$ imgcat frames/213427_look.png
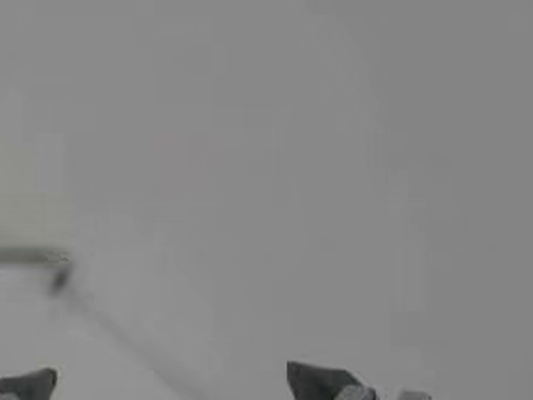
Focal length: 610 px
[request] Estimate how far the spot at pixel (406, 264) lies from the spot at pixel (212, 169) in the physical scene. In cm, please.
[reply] Best guess: 14.8 centimetres.
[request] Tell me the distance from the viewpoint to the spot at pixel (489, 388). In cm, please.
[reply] I'd estimate 40.0 centimetres.
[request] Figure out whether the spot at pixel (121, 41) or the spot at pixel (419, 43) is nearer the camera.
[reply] Pretty sure it's the spot at pixel (419, 43).
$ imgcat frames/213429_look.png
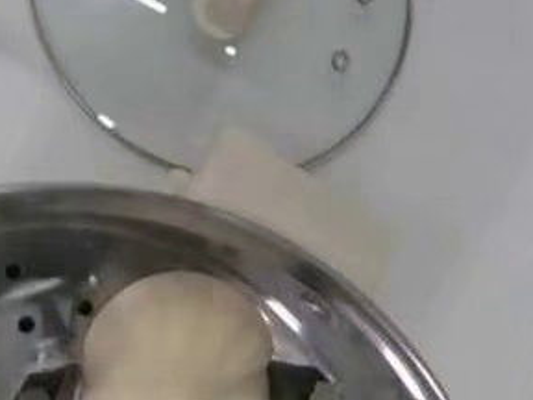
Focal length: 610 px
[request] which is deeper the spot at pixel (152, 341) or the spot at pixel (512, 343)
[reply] Looks like the spot at pixel (512, 343).
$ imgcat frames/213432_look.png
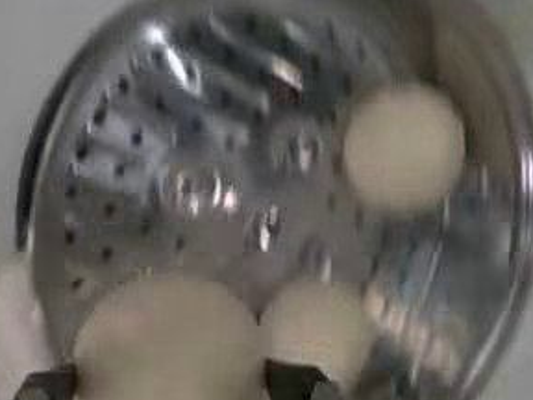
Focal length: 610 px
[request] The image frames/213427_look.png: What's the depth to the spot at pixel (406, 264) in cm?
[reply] Looks like 40.9 centimetres.
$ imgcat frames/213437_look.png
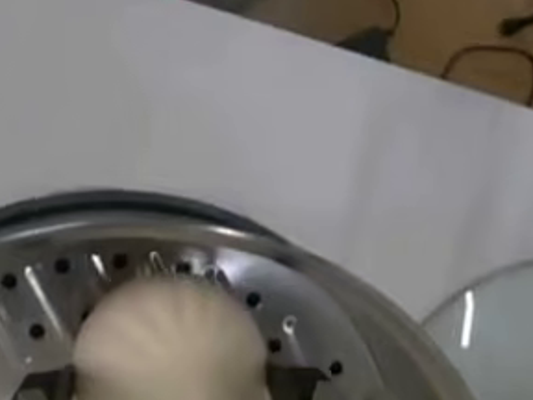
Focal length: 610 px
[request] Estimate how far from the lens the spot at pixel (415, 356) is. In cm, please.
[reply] Approximately 22.2 centimetres.
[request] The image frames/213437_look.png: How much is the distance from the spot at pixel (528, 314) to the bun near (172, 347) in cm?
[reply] Roughly 35.5 centimetres in a straight line.
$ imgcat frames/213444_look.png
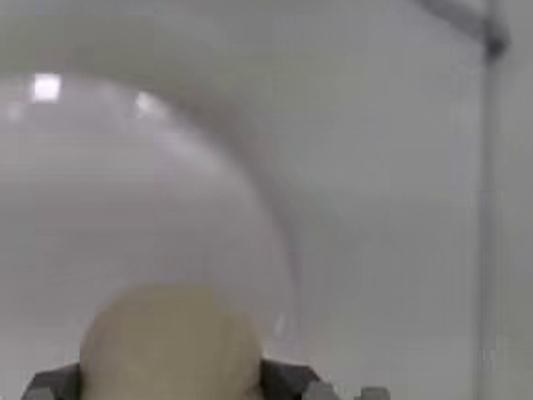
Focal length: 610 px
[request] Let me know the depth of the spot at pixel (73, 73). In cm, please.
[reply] Its depth is about 41.2 centimetres.
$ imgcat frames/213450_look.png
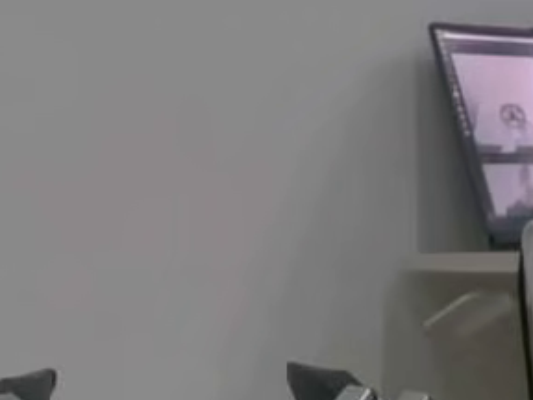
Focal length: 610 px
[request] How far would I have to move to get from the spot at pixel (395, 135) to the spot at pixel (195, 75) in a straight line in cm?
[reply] Around 23.6 centimetres, point to point.
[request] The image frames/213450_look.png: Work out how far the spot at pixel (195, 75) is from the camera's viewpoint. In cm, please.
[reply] That's 63.3 centimetres.
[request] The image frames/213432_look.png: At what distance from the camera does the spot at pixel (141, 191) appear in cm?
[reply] Looks like 35.3 centimetres.
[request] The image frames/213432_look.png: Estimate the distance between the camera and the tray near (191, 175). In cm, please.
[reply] The tray near (191, 175) sits about 36.4 centimetres away.
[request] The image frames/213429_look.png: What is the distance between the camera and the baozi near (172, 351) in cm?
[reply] 23.0 centimetres, roughly.
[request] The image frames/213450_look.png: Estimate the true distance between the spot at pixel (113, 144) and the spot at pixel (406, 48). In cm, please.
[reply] Around 35.4 centimetres.
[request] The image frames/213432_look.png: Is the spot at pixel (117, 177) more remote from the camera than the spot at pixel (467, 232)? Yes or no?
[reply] No
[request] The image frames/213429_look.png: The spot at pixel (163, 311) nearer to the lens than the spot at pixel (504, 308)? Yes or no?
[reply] Yes
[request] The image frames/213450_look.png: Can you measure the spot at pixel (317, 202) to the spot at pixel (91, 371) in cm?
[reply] I'd say 29.4 centimetres.
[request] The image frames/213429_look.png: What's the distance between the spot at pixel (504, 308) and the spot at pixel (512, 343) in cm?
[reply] Around 2.7 centimetres, point to point.
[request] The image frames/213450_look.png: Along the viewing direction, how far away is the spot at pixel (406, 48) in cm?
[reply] Somewhere near 73.7 centimetres.
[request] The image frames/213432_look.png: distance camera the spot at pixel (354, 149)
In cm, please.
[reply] Around 39.4 centimetres.
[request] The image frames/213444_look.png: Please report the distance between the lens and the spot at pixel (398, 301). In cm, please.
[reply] About 47.2 centimetres from the camera.
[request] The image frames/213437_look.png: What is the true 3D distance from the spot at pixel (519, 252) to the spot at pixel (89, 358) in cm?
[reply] Looks like 36.5 centimetres.
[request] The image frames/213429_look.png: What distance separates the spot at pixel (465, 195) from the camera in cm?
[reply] About 49.8 centimetres from the camera.
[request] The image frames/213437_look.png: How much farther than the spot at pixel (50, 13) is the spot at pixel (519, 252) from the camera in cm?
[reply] Just about 11.7 centimetres.
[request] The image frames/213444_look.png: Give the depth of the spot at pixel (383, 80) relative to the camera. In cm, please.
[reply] Roughly 48.8 centimetres from the viewpoint.
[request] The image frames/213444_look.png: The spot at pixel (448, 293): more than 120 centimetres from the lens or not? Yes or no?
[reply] No
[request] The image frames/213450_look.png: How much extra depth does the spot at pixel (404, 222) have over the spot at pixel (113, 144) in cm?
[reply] 11.9 centimetres.
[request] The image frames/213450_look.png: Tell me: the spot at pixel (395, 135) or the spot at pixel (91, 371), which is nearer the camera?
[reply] Should be the spot at pixel (91, 371).
